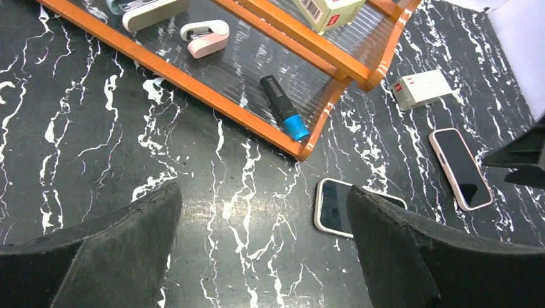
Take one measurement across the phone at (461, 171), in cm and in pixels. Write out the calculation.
Real size ~ 15.6 cm
Endpoints: (443, 129), (478, 208)
Size in the image = sqrt((478 - 443)**2 + (208 - 129)**2) = 86 px
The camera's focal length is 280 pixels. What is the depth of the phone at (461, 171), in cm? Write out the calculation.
Distance = focal length * real size / size in the image = 280 * 15.6 / 86 = 50.8 cm
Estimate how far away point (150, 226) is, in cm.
11.1
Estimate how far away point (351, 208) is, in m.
0.139
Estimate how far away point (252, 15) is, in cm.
44.8
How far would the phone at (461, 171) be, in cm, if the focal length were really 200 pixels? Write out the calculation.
Distance = focal length * real size / size in the image = 200 * 15.6 / 86 = 36.3 cm
